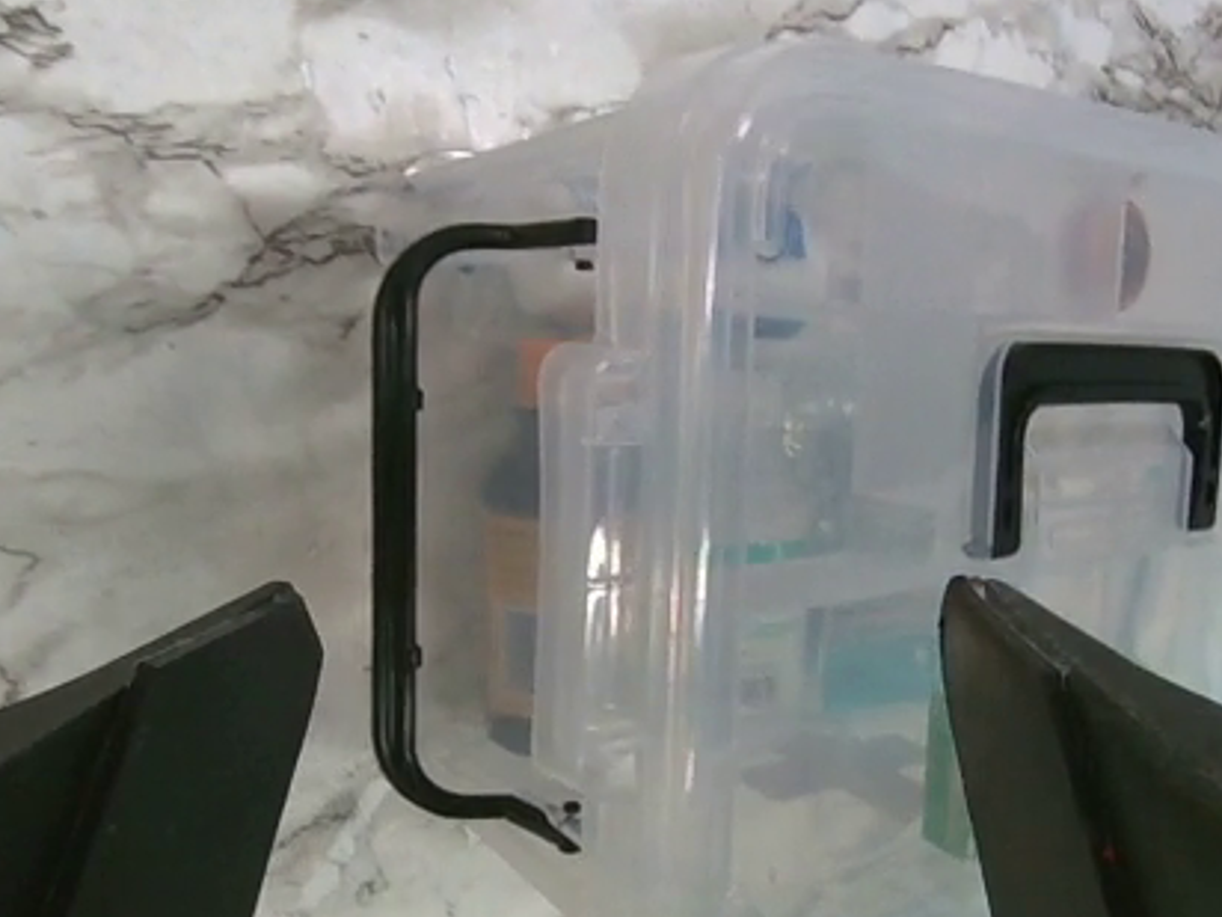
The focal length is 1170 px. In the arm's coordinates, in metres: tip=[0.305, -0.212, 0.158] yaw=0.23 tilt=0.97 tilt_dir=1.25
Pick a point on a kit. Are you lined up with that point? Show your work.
Kit: pixel (909, 624)
Where the gripper would land if lowered straight down: (387, 533)
Gap right in the picture ≈ 0.072 m
Gap up in the picture ≈ -0.017 m
Picture right, in the arm's axes = (cos(yaw), sin(yaw)) = (cos(0.23), sin(0.23)) = (0.974, 0.228)
Picture up, in the arm's axes = (-sin(yaw), cos(yaw)) = (-0.228, 0.974)
Move = gap right × picture right + gap up × picture up = 0.072 × (0.974, 0.228) + (-0.017) × (-0.228, 0.974) = (0.074, 0.000) m
Target = tip + move = (0.305, -0.212) + (0.074, 0.000) = (0.379, -0.212) m
Length of the move = √(0.074² + 0.000²) = 0.074 m
Lined up (within 0.02 m)? 0.074 ≥ 0.02, so no
